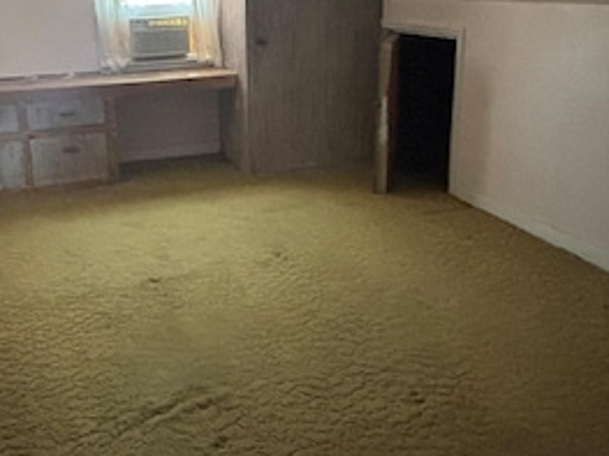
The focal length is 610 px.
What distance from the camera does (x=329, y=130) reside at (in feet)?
15.4

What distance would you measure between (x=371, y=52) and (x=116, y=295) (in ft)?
9.00

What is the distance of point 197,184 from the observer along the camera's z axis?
4.37 metres

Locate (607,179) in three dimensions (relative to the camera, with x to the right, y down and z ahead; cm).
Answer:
(146, -28, 316)

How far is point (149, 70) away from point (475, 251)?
2.68 metres

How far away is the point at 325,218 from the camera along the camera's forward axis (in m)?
3.81

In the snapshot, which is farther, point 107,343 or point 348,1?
point 348,1

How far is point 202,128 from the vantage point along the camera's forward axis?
4965 mm

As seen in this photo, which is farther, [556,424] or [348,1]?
[348,1]

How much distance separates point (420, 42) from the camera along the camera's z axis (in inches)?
187

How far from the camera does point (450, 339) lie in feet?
8.54

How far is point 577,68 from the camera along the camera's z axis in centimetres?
317

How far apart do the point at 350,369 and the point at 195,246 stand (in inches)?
51.9

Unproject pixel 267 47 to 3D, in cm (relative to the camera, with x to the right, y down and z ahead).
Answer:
(-28, -132, 422)

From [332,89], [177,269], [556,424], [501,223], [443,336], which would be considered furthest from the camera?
[332,89]

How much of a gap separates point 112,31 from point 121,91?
0.59m

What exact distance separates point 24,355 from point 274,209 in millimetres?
1887

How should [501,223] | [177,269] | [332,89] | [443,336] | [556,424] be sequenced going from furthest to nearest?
1. [332,89]
2. [501,223]
3. [177,269]
4. [443,336]
5. [556,424]

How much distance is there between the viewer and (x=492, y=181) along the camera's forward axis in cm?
391

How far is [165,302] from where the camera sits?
2809mm

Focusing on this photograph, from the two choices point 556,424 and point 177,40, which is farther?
point 177,40

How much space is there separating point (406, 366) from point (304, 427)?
51 centimetres

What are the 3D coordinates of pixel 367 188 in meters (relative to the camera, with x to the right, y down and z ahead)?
(0.41, -0.32, 4.35)
